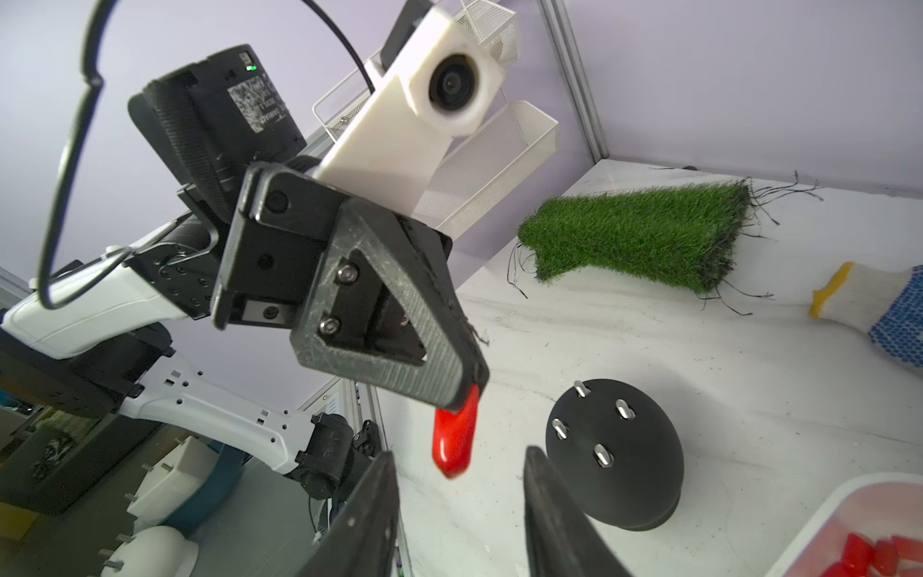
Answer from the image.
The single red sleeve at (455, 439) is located 12 mm from the end effector's fingertips.
